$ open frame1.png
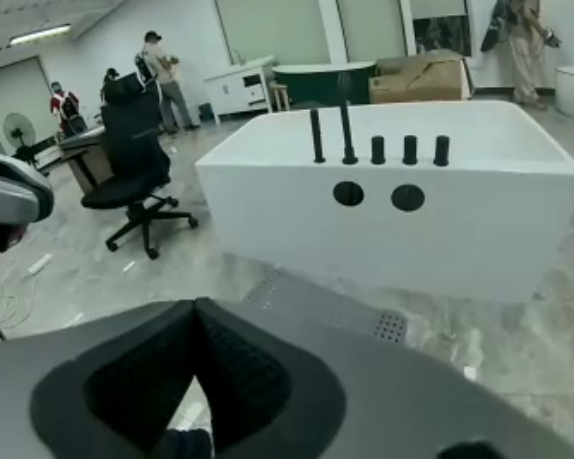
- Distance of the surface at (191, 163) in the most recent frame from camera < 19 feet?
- yes
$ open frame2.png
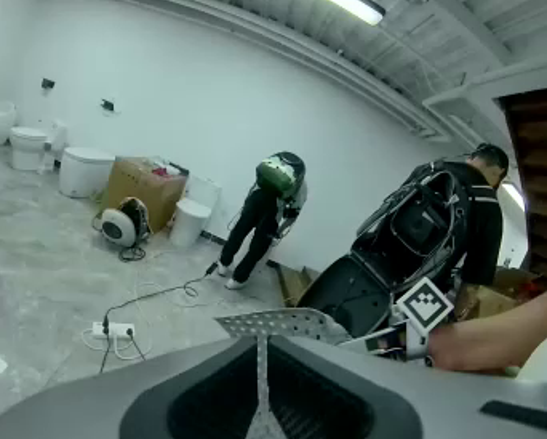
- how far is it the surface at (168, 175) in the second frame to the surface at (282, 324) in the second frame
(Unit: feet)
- Just about 7.5 feet.
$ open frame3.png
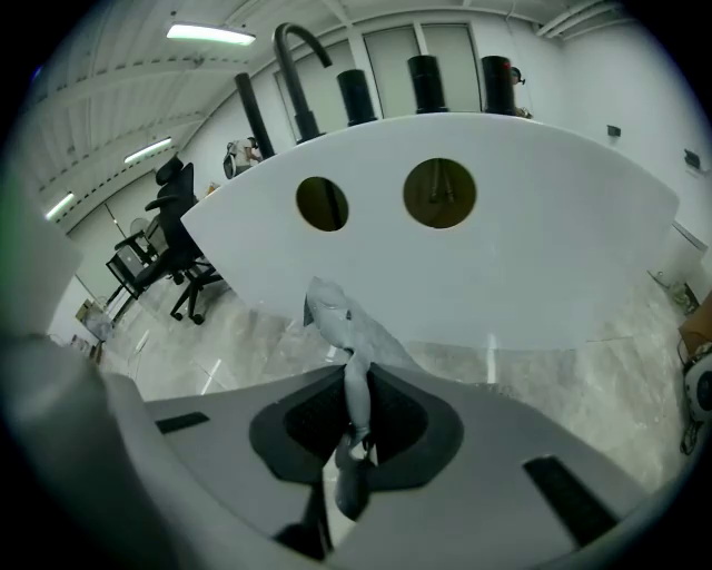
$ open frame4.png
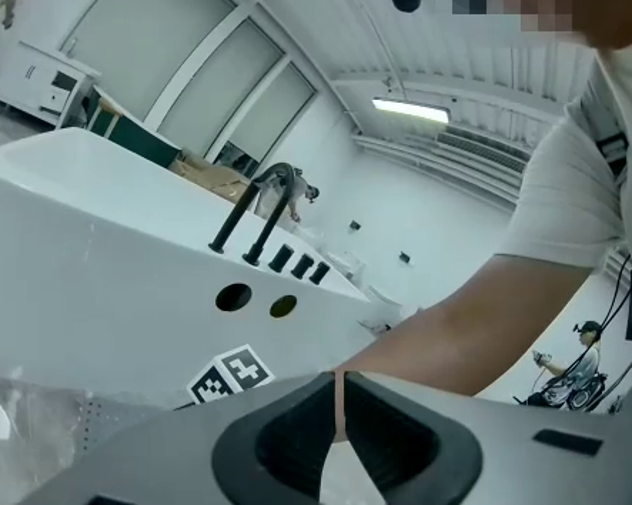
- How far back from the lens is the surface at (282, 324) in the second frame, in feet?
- 1.3 feet, roughly.
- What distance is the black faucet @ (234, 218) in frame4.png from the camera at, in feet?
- Somewhere near 1.7 feet.
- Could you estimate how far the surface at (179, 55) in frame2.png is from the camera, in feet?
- The camera is 8.3 feet from the surface at (179, 55) in frame2.png.
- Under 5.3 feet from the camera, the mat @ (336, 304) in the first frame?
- yes
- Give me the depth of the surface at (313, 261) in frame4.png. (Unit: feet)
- Around 2.4 feet.
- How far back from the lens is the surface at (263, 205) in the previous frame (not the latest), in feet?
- Somewhere near 1.0 feet.
